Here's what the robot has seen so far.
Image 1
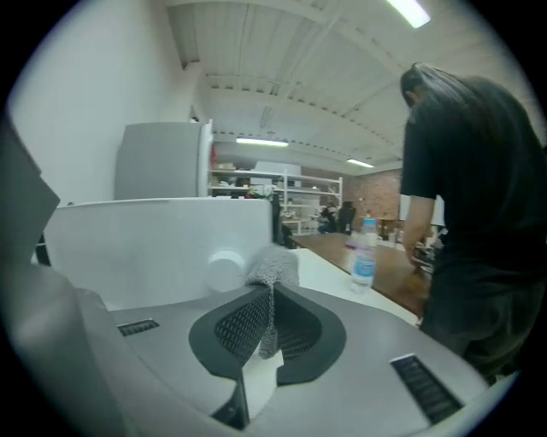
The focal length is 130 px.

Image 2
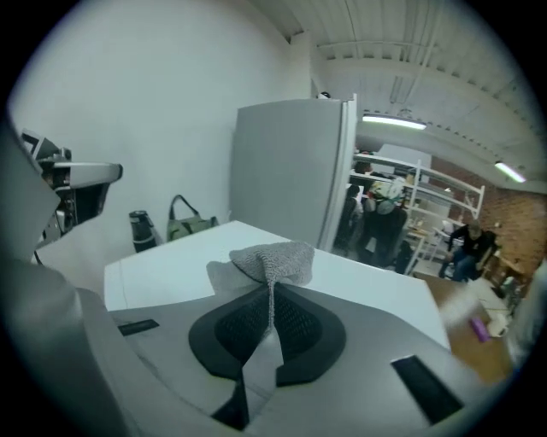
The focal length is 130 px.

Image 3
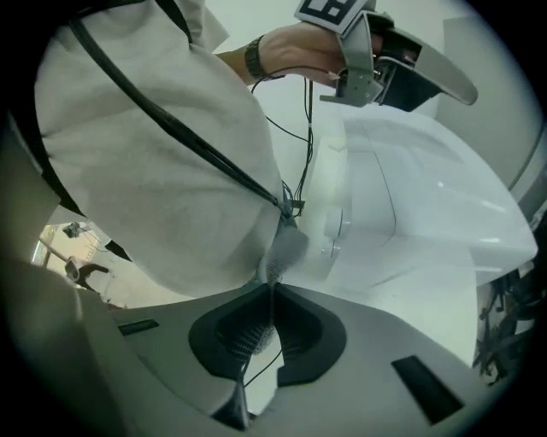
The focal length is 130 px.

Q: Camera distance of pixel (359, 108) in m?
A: 0.56
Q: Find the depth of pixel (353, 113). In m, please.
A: 0.61
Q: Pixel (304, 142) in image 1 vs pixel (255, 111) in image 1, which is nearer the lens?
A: pixel (255, 111) in image 1
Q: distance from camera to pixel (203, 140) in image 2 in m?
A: 0.62
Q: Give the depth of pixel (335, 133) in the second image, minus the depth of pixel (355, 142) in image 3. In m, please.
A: -0.10
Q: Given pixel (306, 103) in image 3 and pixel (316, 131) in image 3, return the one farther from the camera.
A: pixel (316, 131) in image 3
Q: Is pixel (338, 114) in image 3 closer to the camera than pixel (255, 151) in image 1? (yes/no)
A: Yes.
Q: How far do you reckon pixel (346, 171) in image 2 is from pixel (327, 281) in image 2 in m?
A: 0.46
